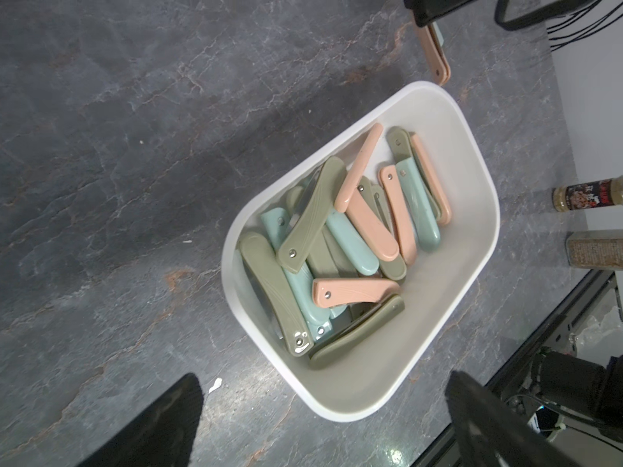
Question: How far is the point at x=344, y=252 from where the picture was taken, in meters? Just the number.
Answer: 0.224

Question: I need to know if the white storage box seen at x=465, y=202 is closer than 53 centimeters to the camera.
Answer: yes

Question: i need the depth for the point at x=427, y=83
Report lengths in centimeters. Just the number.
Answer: 21.4

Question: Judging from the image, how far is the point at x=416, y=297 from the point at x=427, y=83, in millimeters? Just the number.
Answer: 175

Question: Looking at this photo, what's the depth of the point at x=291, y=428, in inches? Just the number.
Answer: 8.8

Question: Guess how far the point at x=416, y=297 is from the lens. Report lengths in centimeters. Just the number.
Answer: 24.1

